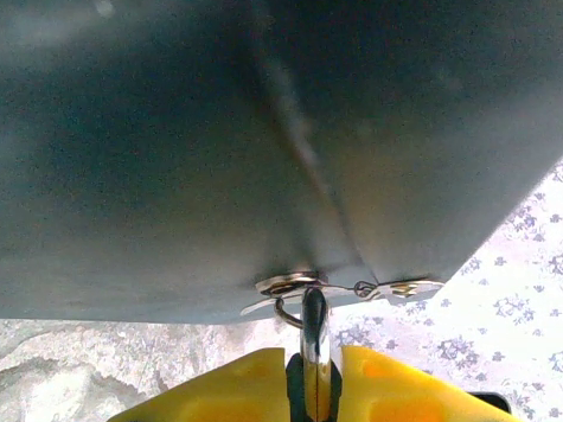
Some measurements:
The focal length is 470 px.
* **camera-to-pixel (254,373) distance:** 8 cm.
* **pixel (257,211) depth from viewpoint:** 6 cm.
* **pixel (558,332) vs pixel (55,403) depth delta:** 41 cm.
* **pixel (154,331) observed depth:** 18 cm.
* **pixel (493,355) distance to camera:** 56 cm.
